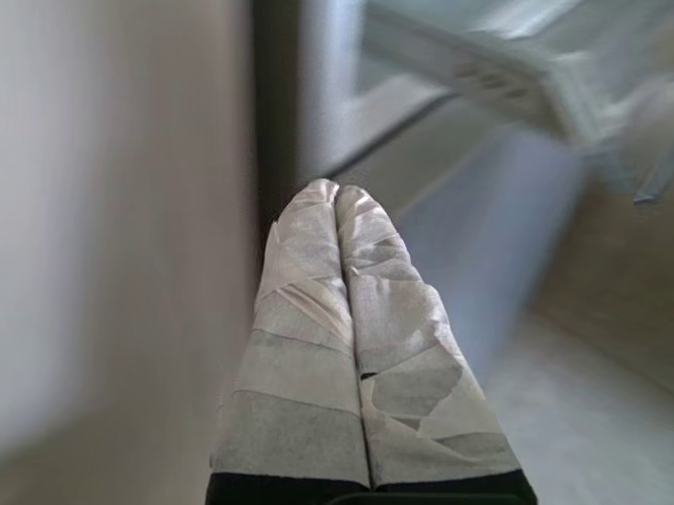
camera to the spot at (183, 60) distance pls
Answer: about 11 inches
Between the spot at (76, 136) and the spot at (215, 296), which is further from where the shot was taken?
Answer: the spot at (215, 296)
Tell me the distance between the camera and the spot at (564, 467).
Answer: about 46 inches
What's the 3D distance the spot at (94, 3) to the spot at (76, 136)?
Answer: about 2 inches
